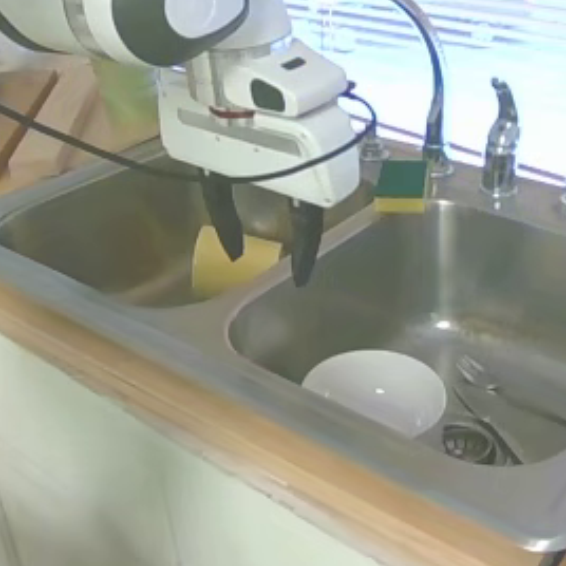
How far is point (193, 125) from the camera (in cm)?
71.1
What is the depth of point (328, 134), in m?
0.631
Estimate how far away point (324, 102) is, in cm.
62.7
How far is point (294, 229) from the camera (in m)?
0.697
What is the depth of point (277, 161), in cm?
66.3
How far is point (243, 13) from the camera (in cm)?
57.8
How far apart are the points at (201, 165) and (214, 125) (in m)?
0.057
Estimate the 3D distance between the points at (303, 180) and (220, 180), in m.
0.117
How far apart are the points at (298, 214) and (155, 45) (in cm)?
20.5
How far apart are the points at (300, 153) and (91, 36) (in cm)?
17.6
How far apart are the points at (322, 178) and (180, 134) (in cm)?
16.6
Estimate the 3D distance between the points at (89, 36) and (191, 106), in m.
0.165
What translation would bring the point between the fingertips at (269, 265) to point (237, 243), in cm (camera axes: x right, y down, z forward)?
-3.2, -1.8, 1.7
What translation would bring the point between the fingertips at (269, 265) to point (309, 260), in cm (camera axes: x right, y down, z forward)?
4.1, -0.7, -3.8
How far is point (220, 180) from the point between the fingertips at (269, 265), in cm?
8.9
